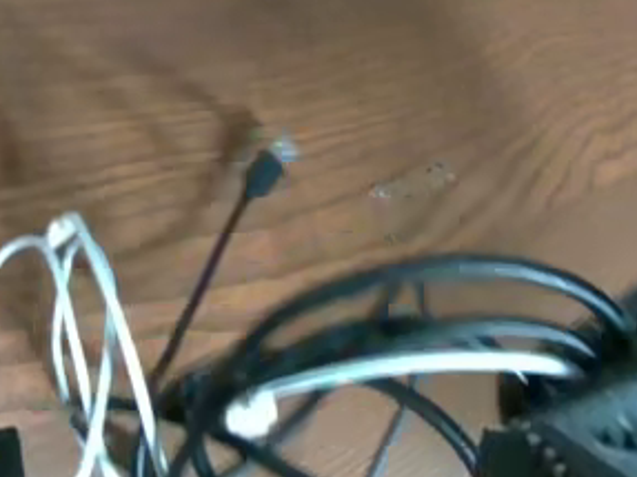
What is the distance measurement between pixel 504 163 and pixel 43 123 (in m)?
0.34

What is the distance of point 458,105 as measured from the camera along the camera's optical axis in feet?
1.60

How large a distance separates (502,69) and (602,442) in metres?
0.42

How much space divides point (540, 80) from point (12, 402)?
454 millimetres

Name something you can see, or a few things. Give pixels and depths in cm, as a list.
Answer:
- small black plug [267,165]: 36.3 cm

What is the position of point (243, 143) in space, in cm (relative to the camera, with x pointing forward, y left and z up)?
(35.4, 3.8, 4.7)

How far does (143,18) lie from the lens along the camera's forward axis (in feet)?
1.05

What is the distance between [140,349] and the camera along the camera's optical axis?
30.5 centimetres

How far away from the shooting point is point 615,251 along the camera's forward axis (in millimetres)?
624

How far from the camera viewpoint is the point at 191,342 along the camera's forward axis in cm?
32.3

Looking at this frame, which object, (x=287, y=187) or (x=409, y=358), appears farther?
(x=287, y=187)

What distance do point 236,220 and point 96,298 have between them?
8.3cm

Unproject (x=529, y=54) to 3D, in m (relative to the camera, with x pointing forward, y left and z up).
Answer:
(0.560, -0.159, 0.141)

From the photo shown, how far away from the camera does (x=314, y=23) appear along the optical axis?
39.8 cm

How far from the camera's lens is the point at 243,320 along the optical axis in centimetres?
34.4

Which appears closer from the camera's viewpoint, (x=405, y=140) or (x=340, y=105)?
(x=340, y=105)

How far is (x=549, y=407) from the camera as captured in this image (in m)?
0.15

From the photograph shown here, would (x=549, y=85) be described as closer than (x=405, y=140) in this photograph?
No
